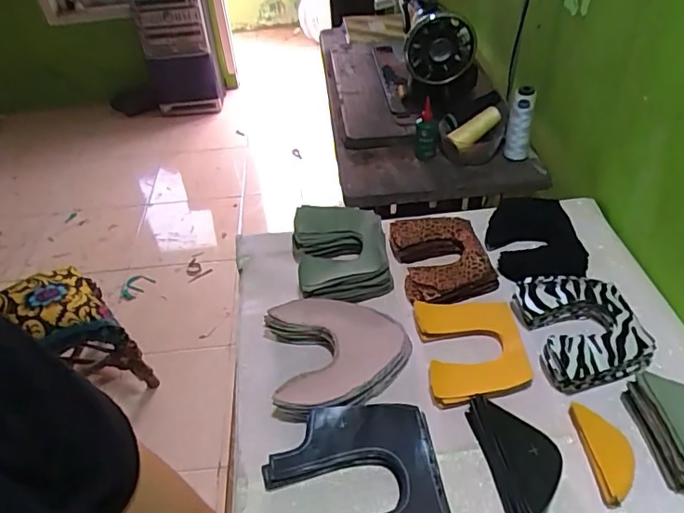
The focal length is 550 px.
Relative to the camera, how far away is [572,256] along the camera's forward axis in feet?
2.667

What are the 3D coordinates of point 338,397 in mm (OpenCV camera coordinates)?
(-4, 164, 633)

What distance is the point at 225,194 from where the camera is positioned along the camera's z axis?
8.348ft

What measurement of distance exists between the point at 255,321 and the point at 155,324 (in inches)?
46.49

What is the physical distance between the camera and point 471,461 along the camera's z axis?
0.610 metres

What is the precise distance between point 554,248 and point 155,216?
1.992 m

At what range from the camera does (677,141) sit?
0.758 m

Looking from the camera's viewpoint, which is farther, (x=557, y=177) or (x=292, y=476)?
(x=557, y=177)

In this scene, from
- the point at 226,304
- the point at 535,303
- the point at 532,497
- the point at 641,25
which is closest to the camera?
the point at 532,497

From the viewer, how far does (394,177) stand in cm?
111.3

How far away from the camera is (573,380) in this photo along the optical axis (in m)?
0.644

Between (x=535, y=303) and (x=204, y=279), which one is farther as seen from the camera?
(x=204, y=279)

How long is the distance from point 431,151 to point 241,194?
5.057ft

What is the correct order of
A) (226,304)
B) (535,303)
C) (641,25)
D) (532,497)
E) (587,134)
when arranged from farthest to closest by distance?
(226,304) → (587,134) → (641,25) → (535,303) → (532,497)

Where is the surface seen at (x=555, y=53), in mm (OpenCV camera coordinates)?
(438, -417, 1120)

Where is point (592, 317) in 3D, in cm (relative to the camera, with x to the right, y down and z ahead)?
(33.6, 8.2, 73.1)

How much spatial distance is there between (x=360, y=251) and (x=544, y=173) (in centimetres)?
43.0

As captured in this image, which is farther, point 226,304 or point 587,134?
point 226,304

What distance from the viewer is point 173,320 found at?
1856 mm

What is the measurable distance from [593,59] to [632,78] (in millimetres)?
202

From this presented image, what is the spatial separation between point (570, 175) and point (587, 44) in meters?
0.261

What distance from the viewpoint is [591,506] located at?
0.566m

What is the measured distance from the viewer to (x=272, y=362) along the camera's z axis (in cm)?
73.4
